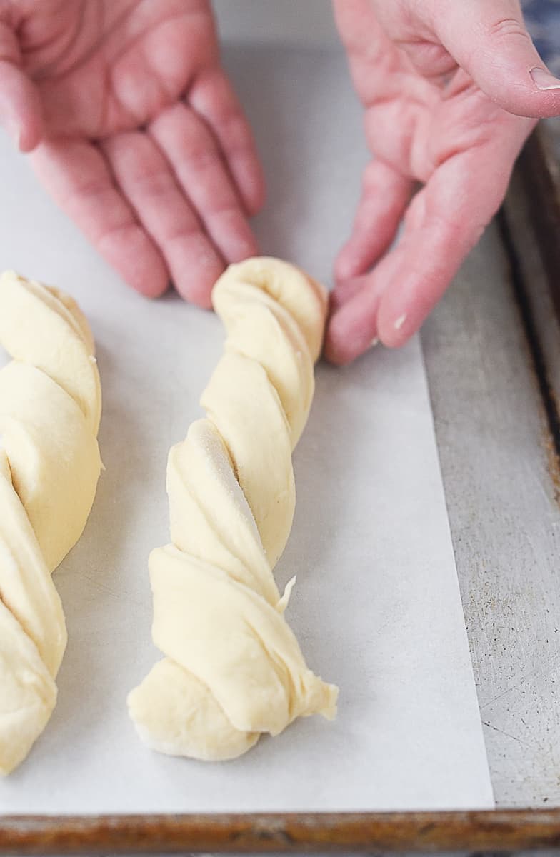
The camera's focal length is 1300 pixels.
What distance separates the twisted dough stick at (238, 533) from the camera, in cm? Use a full sentence. The camera is separated from the twisted dough stick at (238, 533) by 38.6 cm.
